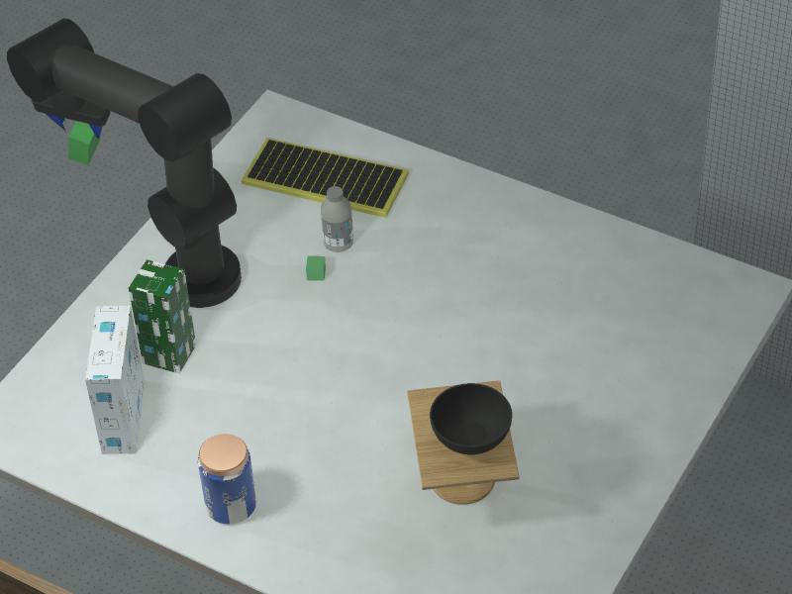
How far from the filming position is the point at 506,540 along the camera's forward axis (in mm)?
3282

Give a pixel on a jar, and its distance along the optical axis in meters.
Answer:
(227, 478), 3.228 meters

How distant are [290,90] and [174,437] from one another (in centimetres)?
199.0

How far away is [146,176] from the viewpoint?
5.07 meters

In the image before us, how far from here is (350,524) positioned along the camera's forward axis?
3.31 m

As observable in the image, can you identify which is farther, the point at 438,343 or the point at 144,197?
the point at 144,197

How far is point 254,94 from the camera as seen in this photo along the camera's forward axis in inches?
207.47

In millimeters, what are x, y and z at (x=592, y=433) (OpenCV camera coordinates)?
(339, 235, 3431)

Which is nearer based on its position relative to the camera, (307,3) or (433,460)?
(433,460)

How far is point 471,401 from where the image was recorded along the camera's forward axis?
10.803 feet

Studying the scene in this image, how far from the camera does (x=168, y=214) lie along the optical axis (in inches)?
138.21

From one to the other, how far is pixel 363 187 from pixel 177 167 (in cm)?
52.0

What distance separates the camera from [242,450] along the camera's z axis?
324.3 cm

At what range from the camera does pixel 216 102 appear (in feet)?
11.03

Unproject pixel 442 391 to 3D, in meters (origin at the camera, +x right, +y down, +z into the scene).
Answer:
(0.077, 0.159, 3.341)

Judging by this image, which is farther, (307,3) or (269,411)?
(307,3)

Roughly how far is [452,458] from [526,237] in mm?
658

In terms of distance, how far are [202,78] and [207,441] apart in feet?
2.03

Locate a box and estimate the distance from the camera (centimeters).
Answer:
(115, 379), 328.6 centimeters
